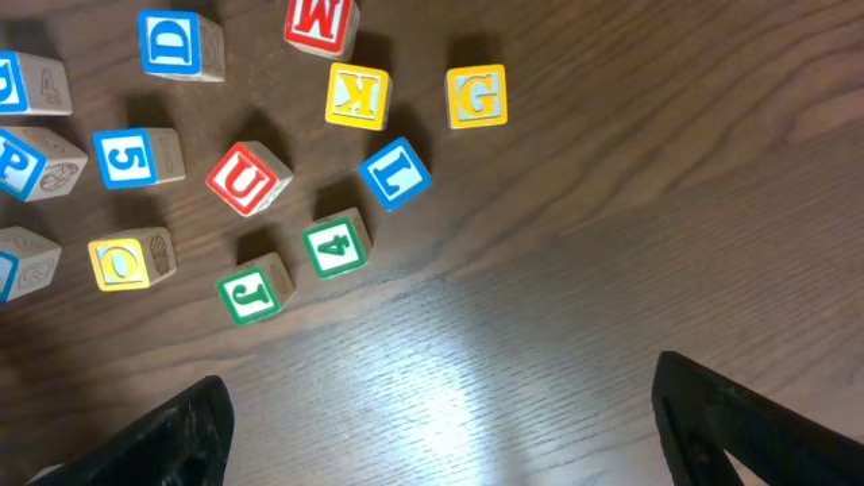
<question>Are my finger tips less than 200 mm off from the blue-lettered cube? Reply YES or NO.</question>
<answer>YES</answer>
